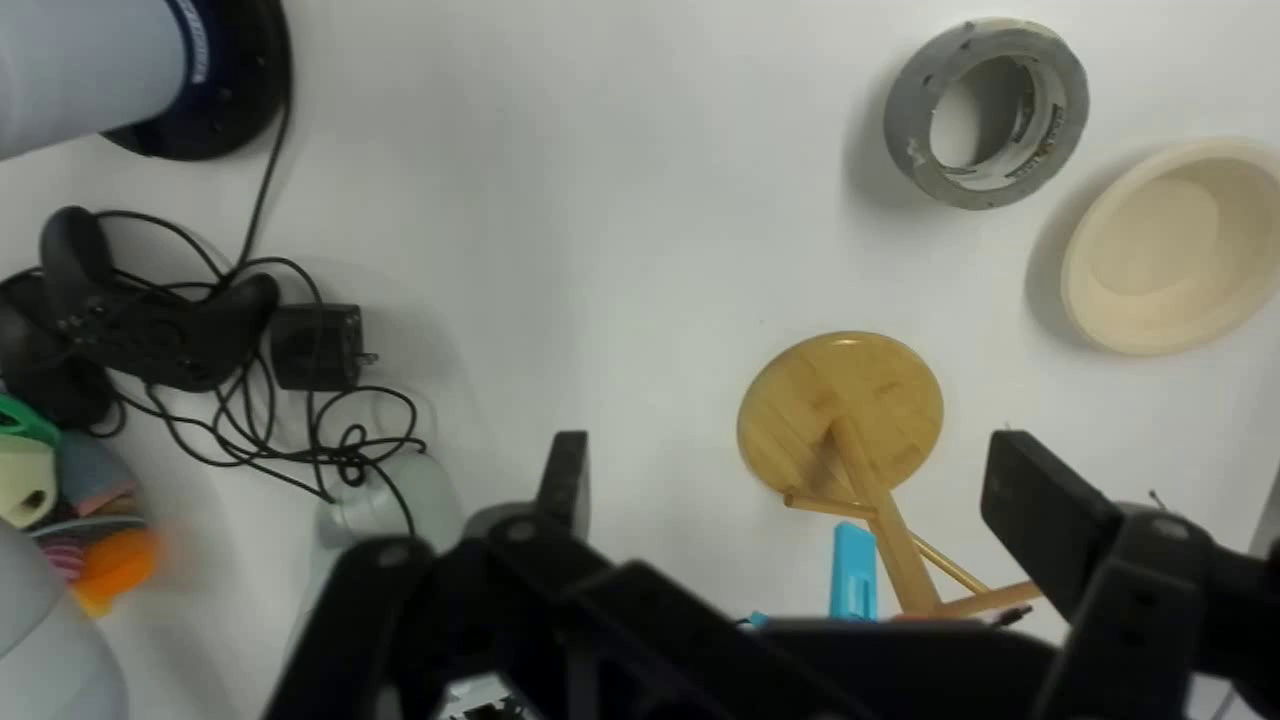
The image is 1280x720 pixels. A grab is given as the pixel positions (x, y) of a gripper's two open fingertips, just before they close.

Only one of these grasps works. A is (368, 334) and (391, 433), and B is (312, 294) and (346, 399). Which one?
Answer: B

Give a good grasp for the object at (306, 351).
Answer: [[268, 306], [373, 380]]

